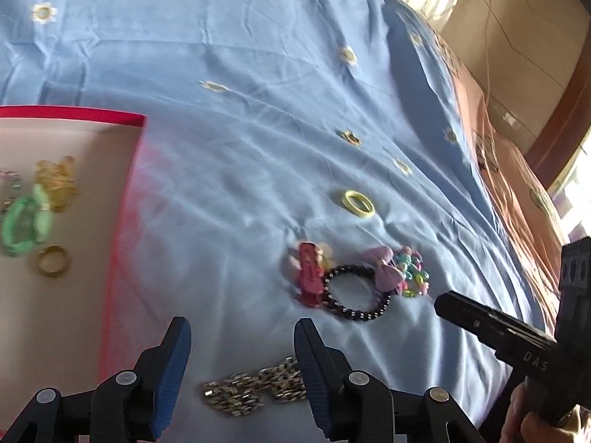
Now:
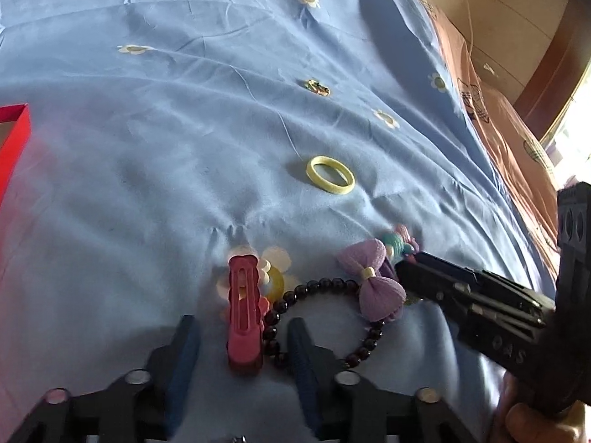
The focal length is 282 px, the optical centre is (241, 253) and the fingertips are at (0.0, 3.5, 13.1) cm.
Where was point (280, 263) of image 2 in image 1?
[326, 252]
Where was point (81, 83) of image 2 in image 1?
[183, 109]
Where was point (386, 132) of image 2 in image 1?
[400, 178]
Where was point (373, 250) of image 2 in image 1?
[385, 252]
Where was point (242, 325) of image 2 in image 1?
[311, 276]
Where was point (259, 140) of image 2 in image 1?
[312, 174]
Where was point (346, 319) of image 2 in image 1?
[365, 291]
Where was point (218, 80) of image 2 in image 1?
[281, 125]
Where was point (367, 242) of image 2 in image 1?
[381, 247]
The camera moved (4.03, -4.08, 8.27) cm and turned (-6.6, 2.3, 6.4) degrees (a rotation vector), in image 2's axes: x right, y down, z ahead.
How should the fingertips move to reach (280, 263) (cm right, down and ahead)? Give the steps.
Match in image 1: (326, 252)
Lens distortion: small
With the camera's turn undone = (326, 252) rotated by (6.6, -2.3, -6.4) degrees = (312, 211)
Shift in y = 211 - 263 = -52 px
Pixels from centre = 211 - 253 = -42 px
Depth = (focal length * move down - pixels from centre * move ahead) / shift = (282 * (-4.08) - (-42) * 8.27) / (-52) = (-1150.56 - (-347.34)) / (-52) = -803.22 / (-52) = 15.4 cm
Right of the camera = (x - centre x) * depth / focal length = (280 - 241) * 15.4 / 282 = 2.1 cm
Down from the camera = (y - centre y) * depth / focal length = (263 - 253) * 15.4 / 282 = 0.5 cm
From the fingertips = (right, down, depth) - fingertips = (2.1, 0.5, 15.4) - (0.0, 3.5, 13.1) = (2.1, -3.0, 2.3) cm
Between the fingers? no
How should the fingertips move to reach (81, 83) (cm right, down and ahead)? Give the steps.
Match in image 1: (183, 109)
Lens distortion: too large to triangulate
Estimated depth ~ 18.4 cm
Right of the camera ~ -14.0 cm
Down from the camera ~ -14.9 cm
From the fingertips = (right, down, depth) - fingertips = (-14.0, -14.9, 18.4) - (0.0, 3.5, 13.1) = (-14.0, -18.4, 5.3) cm
Between the fingers? no
